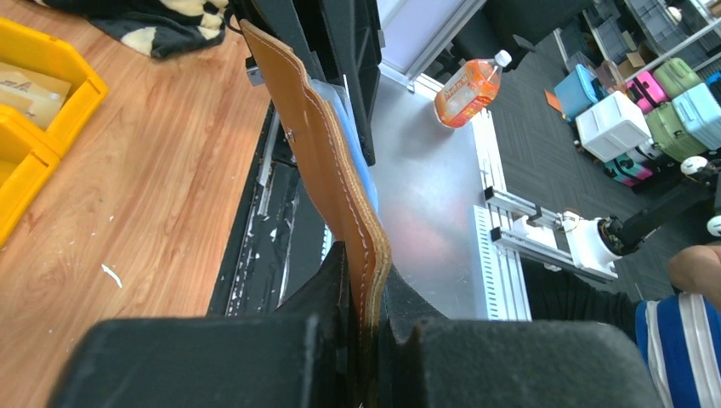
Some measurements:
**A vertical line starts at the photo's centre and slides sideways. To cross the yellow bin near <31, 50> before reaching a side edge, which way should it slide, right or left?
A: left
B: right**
A

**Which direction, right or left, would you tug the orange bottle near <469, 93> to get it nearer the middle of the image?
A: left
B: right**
A

